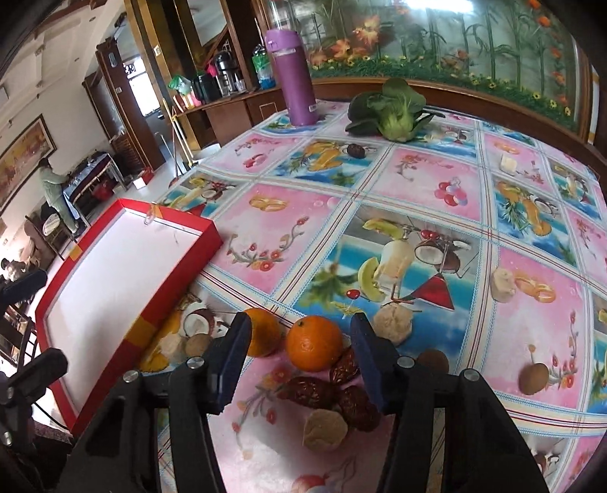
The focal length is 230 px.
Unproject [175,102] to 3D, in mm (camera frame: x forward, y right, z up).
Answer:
(1432, -1051, 1291)

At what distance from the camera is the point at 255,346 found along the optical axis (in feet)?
0.447

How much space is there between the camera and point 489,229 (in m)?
0.171

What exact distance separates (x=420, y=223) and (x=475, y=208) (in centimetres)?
7.6

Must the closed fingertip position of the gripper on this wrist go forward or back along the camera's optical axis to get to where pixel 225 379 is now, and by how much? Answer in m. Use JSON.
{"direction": "back", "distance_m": 0.059}

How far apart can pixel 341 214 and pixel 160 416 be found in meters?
0.240

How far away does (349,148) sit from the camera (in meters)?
0.292

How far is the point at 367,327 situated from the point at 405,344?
5.2 centimetres

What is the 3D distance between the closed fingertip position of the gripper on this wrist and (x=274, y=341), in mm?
28

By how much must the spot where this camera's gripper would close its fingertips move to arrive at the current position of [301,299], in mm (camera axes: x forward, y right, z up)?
(43, -1, 5)

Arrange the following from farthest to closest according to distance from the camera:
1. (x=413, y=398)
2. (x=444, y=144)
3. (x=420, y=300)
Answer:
(x=444, y=144), (x=420, y=300), (x=413, y=398)

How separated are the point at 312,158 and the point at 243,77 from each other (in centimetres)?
141.2

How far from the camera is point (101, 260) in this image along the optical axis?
0.817ft

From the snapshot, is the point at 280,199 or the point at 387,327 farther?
the point at 280,199

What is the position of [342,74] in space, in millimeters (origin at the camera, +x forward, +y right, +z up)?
(968, 224, 983)

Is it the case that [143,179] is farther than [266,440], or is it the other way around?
[143,179]

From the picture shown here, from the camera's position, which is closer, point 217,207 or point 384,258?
point 384,258

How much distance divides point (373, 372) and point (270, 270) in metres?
0.133

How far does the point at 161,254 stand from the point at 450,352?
0.286 m

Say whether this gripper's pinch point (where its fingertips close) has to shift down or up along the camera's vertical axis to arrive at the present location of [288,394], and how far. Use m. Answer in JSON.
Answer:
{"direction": "down", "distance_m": 0.049}

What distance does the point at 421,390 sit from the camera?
0.060m

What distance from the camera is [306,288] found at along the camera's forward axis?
17.7 centimetres

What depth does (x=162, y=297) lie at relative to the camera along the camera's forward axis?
170 millimetres

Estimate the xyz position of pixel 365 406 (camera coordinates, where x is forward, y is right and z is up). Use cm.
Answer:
(10.2, 3.4, -8.0)

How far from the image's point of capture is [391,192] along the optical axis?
0.232 meters

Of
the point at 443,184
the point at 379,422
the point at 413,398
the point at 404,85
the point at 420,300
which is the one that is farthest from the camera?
the point at 404,85

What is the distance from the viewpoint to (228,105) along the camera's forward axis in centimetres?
123.7
